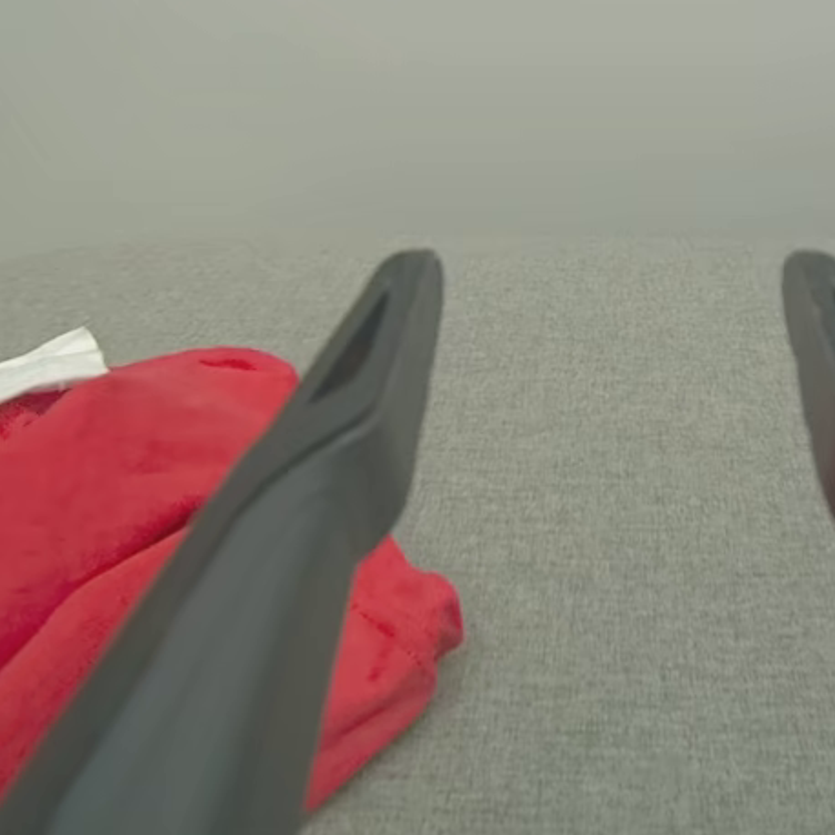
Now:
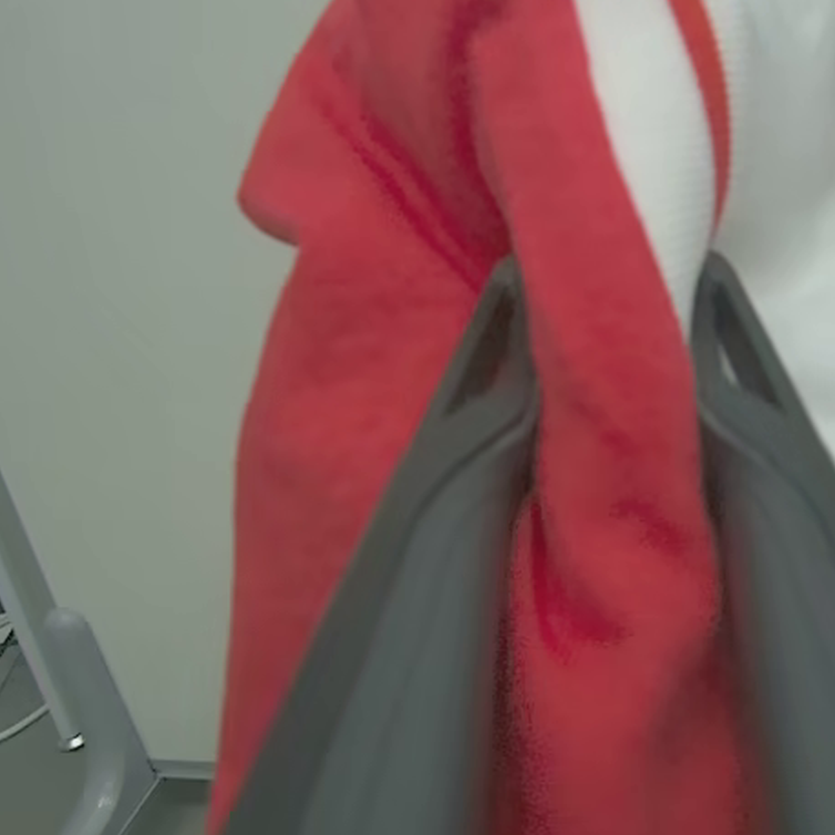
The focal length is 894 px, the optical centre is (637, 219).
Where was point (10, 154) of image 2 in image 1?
out of view
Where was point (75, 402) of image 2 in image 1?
out of view
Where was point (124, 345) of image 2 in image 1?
out of view
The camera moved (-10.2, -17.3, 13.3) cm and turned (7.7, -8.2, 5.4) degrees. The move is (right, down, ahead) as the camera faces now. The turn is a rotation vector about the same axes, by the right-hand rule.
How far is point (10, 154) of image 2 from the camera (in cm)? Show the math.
Match in image 1: out of view, so can't triangulate
Estimated depth ≈ 57.5 cm
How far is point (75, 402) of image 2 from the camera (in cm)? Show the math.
Match in image 1: out of view, so can't triangulate
Estimated depth ≈ 63.8 cm
